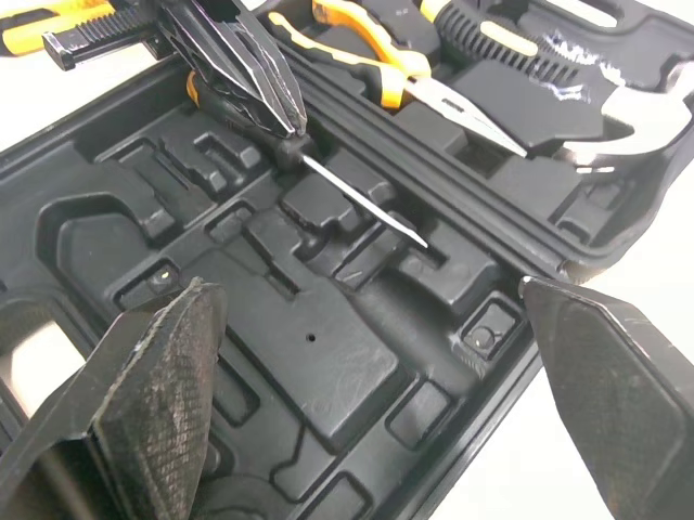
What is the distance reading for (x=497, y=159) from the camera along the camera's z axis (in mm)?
202

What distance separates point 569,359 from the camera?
80mm

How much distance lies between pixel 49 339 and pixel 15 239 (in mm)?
46

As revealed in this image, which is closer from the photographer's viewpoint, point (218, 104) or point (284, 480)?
point (284, 480)

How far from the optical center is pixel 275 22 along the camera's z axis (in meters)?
0.234

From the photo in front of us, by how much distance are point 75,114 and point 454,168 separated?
0.180 metres

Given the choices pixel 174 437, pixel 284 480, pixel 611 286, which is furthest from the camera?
pixel 611 286

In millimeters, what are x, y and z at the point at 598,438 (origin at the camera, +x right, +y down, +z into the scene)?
(43, 30, 71)

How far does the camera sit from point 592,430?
7.3 cm

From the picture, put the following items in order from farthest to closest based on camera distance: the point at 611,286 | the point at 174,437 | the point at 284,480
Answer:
the point at 611,286
the point at 284,480
the point at 174,437

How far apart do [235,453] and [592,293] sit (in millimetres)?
125

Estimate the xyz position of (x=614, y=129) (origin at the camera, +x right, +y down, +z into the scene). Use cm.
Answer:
(13.3, -6.4, 20.9)

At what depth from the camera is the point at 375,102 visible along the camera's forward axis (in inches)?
8.69

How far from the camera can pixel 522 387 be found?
13.9 centimetres

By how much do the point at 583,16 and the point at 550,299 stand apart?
0.806ft

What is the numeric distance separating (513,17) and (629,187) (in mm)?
127

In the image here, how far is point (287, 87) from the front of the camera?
0.636 feet

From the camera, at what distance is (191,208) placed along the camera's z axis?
0.655ft

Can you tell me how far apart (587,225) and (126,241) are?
20.5cm

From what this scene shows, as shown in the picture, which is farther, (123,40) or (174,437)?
(123,40)

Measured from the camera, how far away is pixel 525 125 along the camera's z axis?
20.4cm

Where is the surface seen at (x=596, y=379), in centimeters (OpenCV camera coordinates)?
(4.3, 2.0, 7.1)
